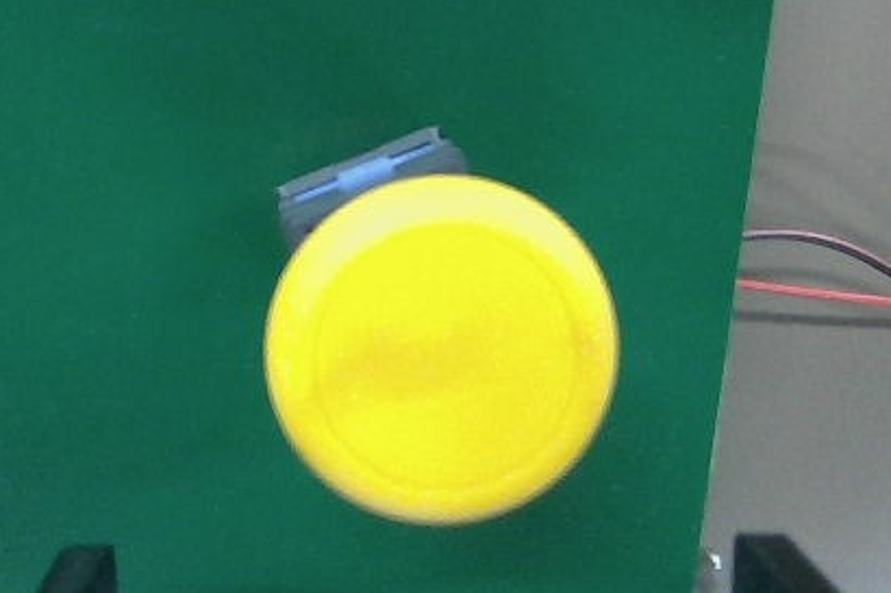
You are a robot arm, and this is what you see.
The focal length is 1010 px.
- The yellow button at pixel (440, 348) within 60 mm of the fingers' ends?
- Yes.
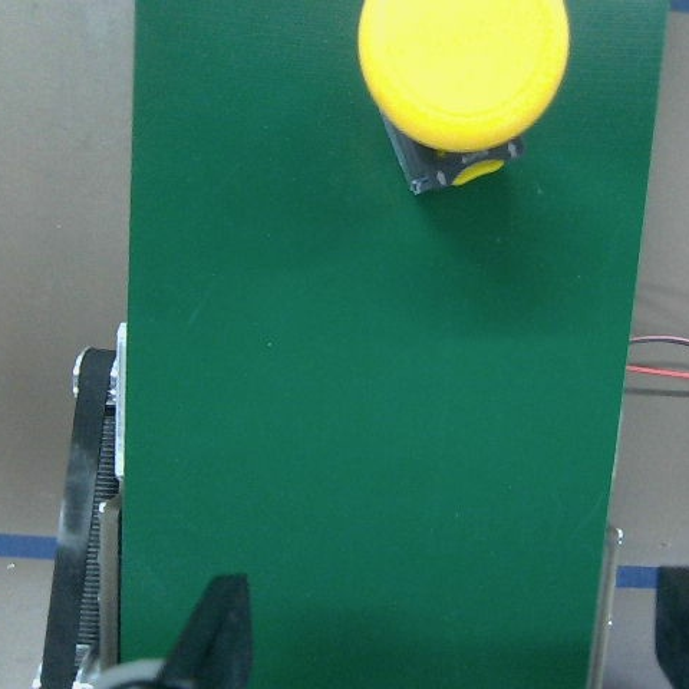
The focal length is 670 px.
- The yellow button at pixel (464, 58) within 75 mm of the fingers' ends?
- No.
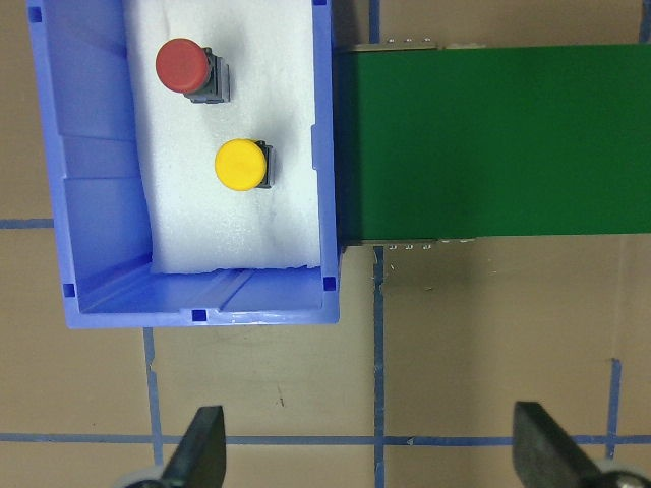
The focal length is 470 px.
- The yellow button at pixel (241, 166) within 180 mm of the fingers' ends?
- No.
